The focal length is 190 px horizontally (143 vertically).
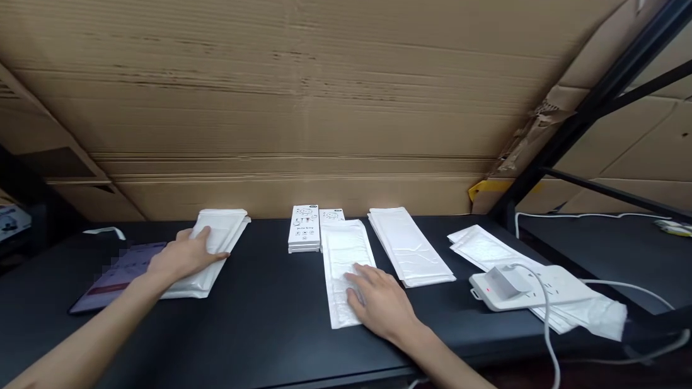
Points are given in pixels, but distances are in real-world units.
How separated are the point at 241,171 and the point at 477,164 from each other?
0.621m

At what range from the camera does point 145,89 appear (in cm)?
32.0

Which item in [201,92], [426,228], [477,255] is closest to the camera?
[201,92]

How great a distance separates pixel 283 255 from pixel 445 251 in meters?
0.362

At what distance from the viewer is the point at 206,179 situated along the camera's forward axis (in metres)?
0.461

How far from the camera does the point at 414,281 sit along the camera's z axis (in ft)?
1.207

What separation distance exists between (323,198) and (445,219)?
0.391 meters

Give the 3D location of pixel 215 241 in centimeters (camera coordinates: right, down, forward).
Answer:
(-26.9, 12.6, 40.1)

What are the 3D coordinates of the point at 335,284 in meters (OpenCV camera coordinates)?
(-0.019, 0.221, 0.362)

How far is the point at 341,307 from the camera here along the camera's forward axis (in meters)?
0.326

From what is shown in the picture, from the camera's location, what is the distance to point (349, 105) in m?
0.386

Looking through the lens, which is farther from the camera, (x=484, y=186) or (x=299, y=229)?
(x=484, y=186)

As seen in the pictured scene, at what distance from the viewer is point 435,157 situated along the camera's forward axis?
1.643 ft

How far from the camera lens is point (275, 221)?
519 millimetres

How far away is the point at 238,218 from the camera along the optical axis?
19.06 inches

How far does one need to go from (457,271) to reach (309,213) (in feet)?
1.205

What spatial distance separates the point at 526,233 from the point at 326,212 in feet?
1.992

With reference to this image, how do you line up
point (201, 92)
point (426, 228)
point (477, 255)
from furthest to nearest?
point (426, 228)
point (477, 255)
point (201, 92)

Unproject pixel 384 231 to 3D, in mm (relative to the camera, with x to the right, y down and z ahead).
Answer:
(94, 119, 473)

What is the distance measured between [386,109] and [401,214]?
344 millimetres

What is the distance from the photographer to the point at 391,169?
505mm

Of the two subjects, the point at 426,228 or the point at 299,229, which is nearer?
the point at 299,229
